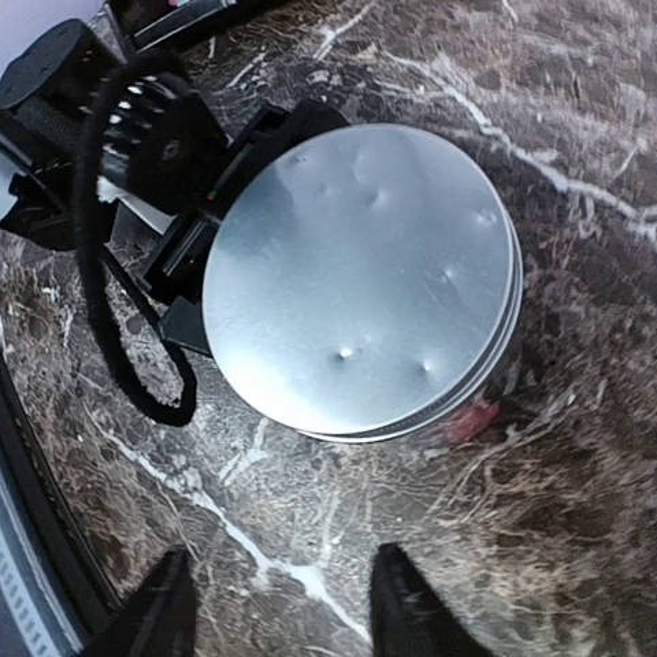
Vertically, in the gripper's view, how far is the flat silver lid at 363,274 from the jaws' center line? Roughly is fine.
Answer:
up: 2 in
What forward distance along the tool axis separates the fingertips from the flat silver lid at 363,274? Roughly is fine.
Answer:
2 in
The flat silver lid at 363,274, left of the hand or right of it?
Answer:
right
